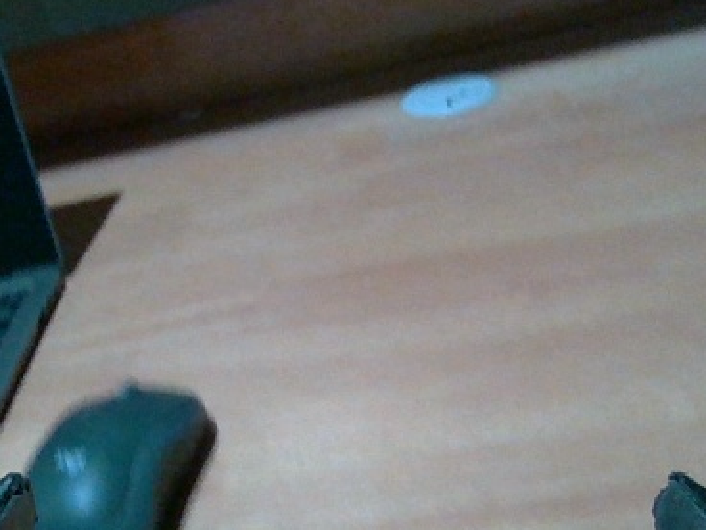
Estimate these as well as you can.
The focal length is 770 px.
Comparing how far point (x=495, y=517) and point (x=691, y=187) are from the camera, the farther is point (x=691, y=187).
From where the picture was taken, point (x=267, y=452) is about 28.7 cm away.
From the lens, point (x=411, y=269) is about 38.3 cm away.
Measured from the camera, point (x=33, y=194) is 42.2 cm away.
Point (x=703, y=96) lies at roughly 48.9 cm from the camera.
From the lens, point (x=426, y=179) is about 46.4 cm away.
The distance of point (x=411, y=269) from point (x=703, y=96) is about 23.3 cm.
